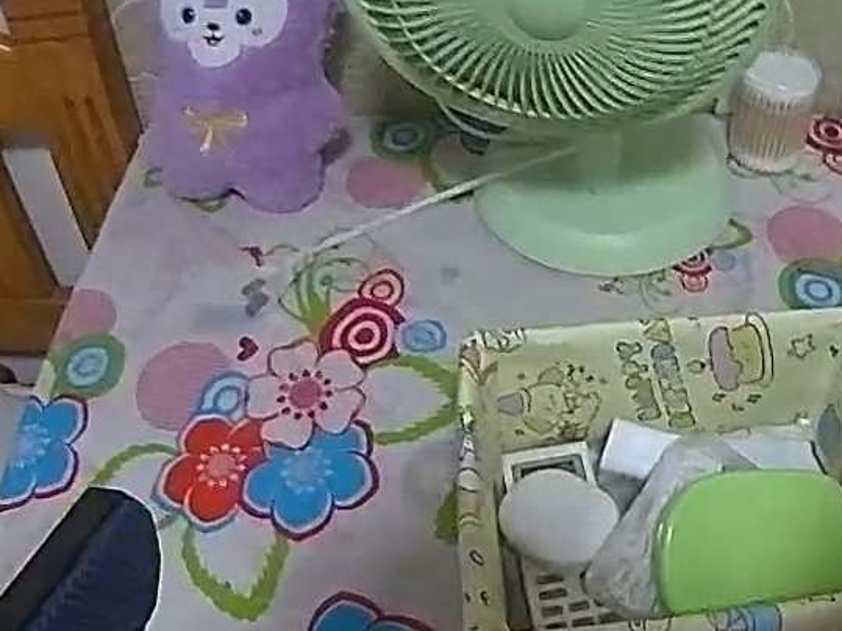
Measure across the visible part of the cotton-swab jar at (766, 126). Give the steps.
Actual size ≈ 9.0 cm
Endpoints: (757, 173), (781, 51)
Size in the image = sqrt((781 - 757)^2 + (173 - 51)^2) = 124 px
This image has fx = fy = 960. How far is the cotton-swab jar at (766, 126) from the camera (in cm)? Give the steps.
Distance = focal length * actual size / size in the image = 960 * 9.0 / 124 = 69.7 cm
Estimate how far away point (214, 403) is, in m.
0.52
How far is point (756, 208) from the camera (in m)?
0.65
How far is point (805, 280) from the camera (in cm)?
59.6
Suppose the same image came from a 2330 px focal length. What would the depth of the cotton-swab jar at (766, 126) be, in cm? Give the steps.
Distance = focal length * actual size / size in the image = 2330 * 9.0 / 124 = 169.1 cm
